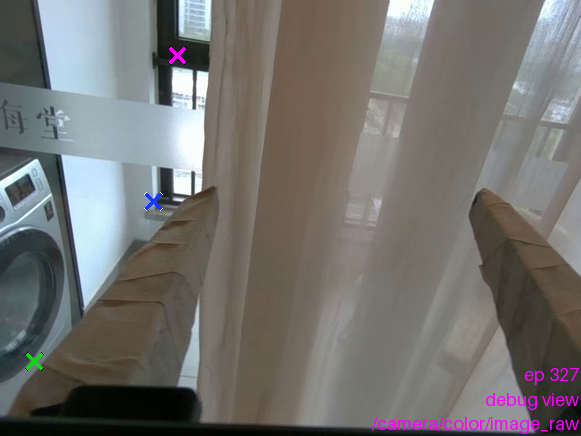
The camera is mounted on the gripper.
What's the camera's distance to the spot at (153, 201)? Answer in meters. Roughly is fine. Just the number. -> 2.0
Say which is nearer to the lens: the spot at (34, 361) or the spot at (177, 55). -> spot at (34, 361)
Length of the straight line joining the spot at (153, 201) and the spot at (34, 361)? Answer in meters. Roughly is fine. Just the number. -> 0.9
